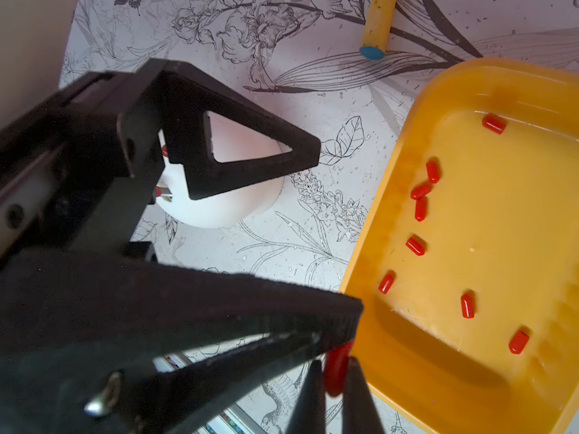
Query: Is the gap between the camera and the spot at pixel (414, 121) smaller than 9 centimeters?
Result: No.
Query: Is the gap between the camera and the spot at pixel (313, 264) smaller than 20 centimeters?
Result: No.
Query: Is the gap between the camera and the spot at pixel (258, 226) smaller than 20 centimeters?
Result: No.
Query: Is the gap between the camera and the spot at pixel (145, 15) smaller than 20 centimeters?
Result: No.
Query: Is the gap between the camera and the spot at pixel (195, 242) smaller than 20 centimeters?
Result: No.
